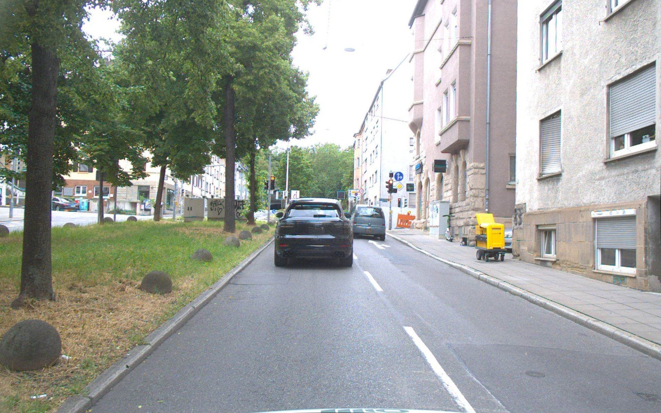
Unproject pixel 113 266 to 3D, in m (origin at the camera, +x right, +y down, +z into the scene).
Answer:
(-4.18, 1.14, 10.43)

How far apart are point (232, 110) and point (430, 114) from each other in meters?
15.0

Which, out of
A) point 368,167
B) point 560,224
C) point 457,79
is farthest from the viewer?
point 368,167

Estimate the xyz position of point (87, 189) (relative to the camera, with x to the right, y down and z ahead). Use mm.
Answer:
(-30592, -1591, 68439)

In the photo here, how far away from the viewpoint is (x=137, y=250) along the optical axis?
40.2 ft

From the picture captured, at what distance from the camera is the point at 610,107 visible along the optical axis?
12.8 metres

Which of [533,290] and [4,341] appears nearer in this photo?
[4,341]

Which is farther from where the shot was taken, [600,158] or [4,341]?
[600,158]

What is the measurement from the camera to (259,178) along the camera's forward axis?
1179 inches

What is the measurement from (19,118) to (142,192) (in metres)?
63.1

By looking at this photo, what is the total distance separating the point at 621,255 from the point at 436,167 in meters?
16.5

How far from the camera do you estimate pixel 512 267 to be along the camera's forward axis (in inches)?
594

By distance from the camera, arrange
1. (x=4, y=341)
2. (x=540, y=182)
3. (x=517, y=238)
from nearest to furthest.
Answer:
(x=4, y=341), (x=540, y=182), (x=517, y=238)

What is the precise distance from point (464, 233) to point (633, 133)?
37.6 ft

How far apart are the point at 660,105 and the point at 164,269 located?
10035 millimetres

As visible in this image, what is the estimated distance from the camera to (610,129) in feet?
42.1

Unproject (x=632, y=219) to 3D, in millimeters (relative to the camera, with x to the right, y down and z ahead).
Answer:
(6247, 322, 11691)

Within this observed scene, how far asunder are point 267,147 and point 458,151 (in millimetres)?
9290

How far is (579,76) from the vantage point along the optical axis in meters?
14.3

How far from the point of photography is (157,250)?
13085 millimetres

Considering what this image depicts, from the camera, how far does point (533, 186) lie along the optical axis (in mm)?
17032

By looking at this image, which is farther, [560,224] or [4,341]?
[560,224]

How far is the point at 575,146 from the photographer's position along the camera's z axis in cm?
1444
